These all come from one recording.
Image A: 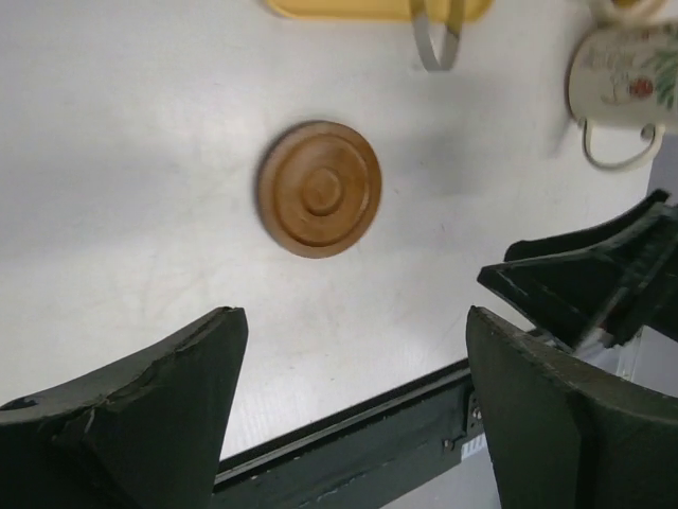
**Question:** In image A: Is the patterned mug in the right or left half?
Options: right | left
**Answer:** right

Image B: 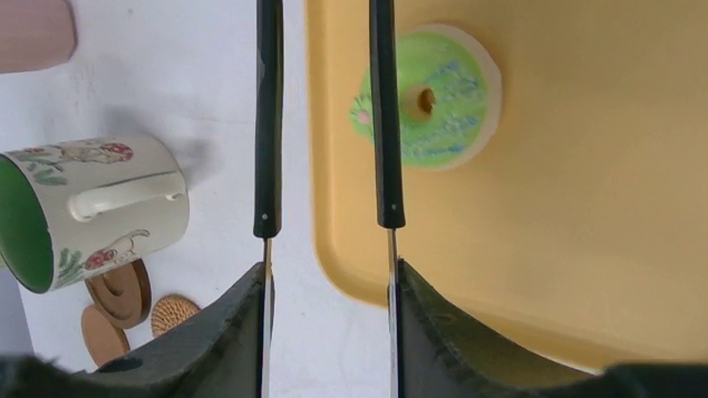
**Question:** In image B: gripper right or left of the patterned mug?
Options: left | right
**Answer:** right

